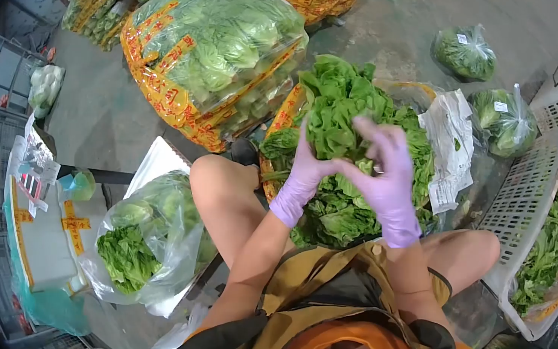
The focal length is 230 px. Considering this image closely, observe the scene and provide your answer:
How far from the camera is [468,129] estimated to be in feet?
1.898

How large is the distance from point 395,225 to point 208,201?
11.76 inches

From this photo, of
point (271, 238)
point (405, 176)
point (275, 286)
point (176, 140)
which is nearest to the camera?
point (405, 176)

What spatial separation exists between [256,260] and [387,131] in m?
0.277

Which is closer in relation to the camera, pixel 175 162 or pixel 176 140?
pixel 175 162

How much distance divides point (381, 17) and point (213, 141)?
0.885 metres

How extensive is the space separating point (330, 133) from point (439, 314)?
32.4 centimetres

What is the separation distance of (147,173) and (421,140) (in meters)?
1.007

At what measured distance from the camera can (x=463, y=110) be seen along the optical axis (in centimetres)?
55.1

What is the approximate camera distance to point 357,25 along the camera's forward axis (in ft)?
2.623

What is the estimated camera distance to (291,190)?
0.353 metres

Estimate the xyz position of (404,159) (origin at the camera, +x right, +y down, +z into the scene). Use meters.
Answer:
(0.145, -0.017, 0.238)

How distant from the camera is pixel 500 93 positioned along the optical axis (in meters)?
0.530

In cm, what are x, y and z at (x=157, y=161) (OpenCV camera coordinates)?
(-45.5, -4.4, 77.6)

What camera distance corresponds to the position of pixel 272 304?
418 mm

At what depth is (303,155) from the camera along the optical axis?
33.9cm

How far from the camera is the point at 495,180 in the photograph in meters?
0.625

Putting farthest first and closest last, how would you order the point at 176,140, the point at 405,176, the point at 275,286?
the point at 176,140, the point at 275,286, the point at 405,176

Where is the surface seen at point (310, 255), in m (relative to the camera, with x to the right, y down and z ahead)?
(0.065, 0.176, 0.477)

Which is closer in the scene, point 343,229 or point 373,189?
point 373,189

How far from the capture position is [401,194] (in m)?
0.246

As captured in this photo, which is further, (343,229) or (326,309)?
(343,229)

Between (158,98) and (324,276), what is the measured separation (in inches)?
21.33
